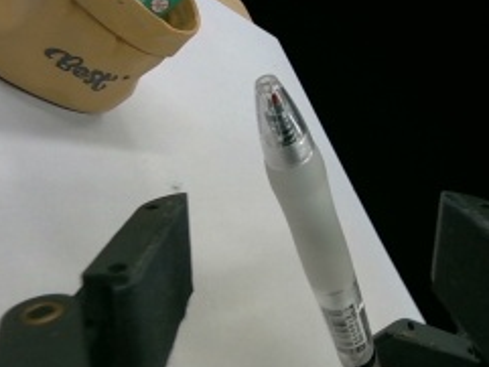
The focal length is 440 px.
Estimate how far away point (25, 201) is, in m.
0.188
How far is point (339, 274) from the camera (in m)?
0.105
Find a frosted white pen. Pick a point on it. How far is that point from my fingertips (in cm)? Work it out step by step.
Where the fingertips would meet: at (316, 222), depth ≈ 11.4 cm
Frosted white pen: at (297, 171), depth ≈ 8.4 cm
Ahead = object depth - fingertip depth = 8.4 - 11.4 = -3.0 cm
Right of the fingertips ≈ -0.6 cm
Down from the fingertips ≈ -1.2 cm
Straight-line distance = sqrt(ahead^2 + right^2 + down^2) = sqrt((-3.0)^2 + (-0.6)^2 + (-1.2)^2) = 3.3 cm
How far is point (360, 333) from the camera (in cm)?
12.2
